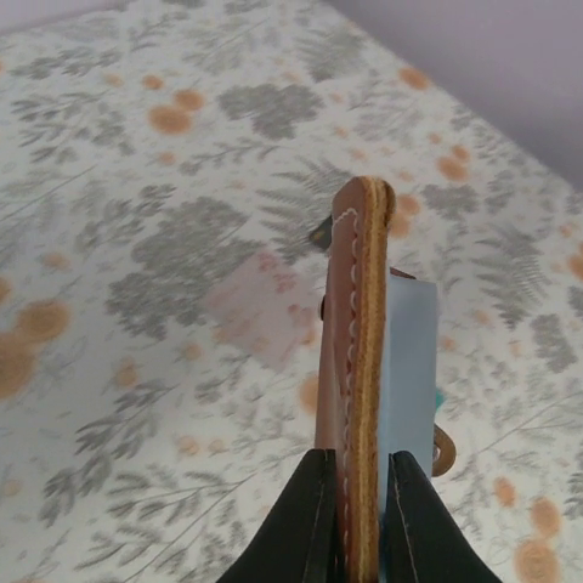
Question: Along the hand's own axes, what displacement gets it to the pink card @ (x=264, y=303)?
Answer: Left by 77 millimeters; down by 119 millimeters; forward by 311 millimeters.

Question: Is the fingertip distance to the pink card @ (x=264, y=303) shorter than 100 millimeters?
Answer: No.

